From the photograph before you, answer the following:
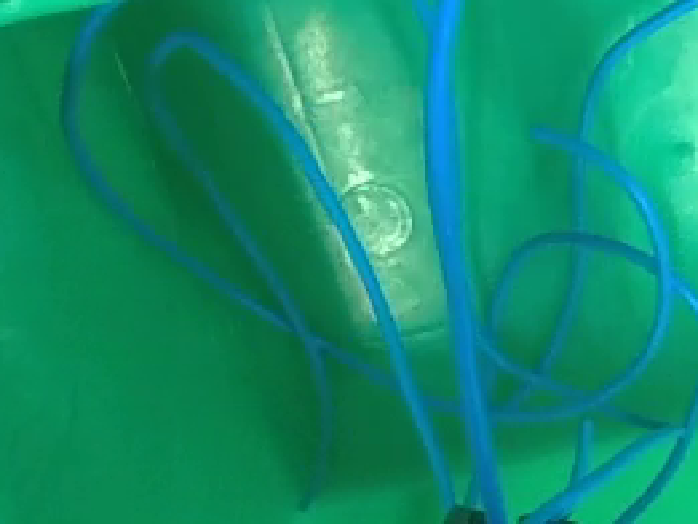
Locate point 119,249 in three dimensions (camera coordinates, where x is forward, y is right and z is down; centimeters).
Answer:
(16.8, -3.1, -0.1)

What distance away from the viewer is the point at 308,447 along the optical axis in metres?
0.206

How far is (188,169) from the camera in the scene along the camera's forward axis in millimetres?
187

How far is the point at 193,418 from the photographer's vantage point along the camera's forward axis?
0.582ft

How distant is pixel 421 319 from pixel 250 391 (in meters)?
0.031

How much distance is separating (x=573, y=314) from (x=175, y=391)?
0.212 feet

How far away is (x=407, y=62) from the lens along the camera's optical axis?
176mm

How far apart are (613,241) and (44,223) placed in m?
0.083

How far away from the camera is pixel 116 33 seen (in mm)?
179

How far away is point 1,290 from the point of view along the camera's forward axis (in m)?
0.140

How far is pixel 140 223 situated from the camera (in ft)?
0.572

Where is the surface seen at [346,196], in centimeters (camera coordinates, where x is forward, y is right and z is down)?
(18.7, 0.0, -1.0)

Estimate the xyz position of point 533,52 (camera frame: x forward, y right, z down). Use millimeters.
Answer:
(172, 28, -31)

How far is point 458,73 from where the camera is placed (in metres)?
0.175

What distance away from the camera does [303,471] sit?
207 millimetres

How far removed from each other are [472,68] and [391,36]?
1.3 cm
